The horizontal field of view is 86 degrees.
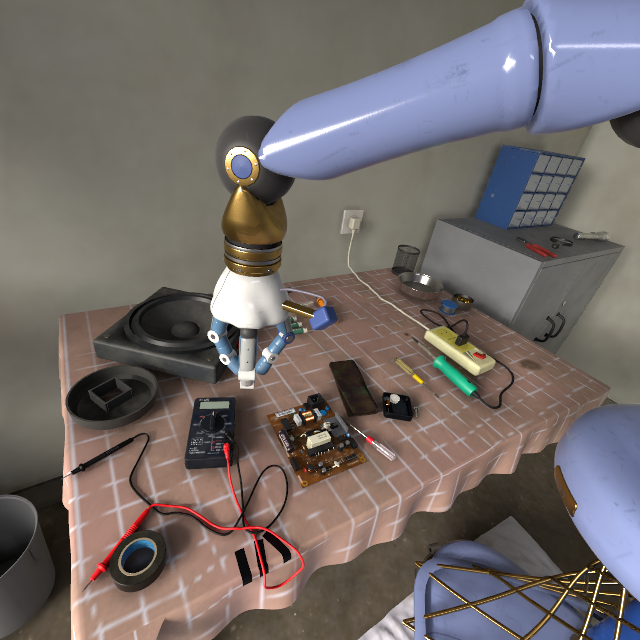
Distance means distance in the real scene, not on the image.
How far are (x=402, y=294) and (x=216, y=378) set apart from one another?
0.701 m

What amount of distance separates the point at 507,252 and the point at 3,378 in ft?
5.075

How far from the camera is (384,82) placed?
0.816 feet

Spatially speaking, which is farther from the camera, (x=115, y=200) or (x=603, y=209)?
(x=603, y=209)

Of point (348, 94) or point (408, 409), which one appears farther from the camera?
point (408, 409)

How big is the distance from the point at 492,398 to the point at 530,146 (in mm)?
1356

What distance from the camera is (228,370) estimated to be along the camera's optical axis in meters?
0.710

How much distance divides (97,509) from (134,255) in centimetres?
62.2

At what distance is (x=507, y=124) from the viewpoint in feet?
0.817

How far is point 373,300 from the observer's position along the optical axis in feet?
3.521

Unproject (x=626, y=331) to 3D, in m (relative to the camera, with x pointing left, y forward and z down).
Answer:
(-1.576, 1.769, 0.059)

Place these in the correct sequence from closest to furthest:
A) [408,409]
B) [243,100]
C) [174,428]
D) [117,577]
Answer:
[117,577], [174,428], [408,409], [243,100]

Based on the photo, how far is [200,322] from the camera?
2.616 feet

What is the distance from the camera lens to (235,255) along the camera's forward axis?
33.5 centimetres

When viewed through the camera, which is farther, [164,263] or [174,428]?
[164,263]

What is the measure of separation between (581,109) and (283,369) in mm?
619

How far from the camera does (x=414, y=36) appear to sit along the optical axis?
0.981 m

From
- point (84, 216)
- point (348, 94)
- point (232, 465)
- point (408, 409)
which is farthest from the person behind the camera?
point (84, 216)

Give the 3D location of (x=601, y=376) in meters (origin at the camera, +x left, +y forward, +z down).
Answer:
(-1.551, 1.896, 0.311)

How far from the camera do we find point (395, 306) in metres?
1.043

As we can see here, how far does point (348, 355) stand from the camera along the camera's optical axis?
81.3cm

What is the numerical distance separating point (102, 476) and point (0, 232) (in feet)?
1.914

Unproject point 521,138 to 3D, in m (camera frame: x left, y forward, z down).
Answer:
(-0.866, 1.479, -0.780)
